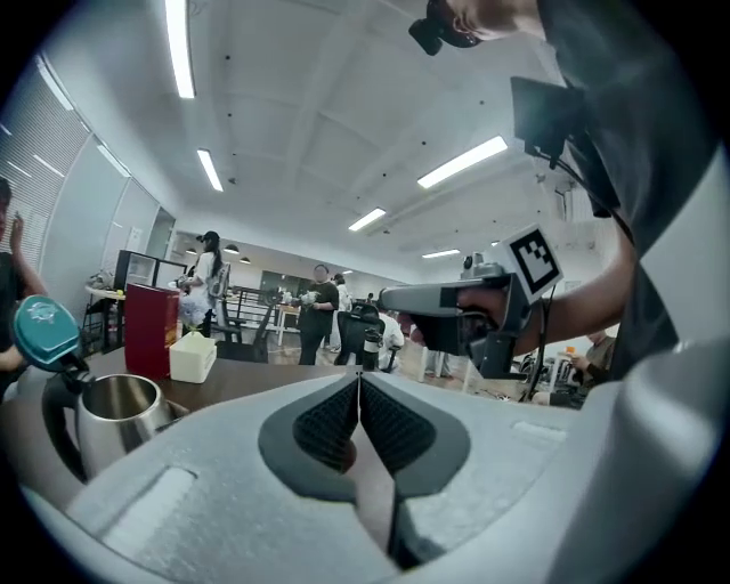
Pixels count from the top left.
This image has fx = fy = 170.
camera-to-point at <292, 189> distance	3.77 m
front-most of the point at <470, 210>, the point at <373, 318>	The point at <373, 318>
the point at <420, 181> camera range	2.08 m
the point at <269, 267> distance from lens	4.56 m
